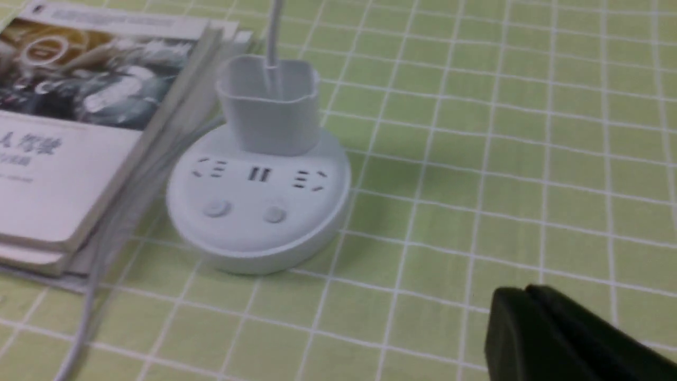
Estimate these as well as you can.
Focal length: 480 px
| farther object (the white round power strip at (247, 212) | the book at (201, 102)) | the book |
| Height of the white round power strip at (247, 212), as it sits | 1.3 inches |
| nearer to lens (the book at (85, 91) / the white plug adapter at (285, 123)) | the white plug adapter |
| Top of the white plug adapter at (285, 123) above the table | 3.5 inches |
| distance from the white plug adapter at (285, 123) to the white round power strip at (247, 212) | 2.7 inches |
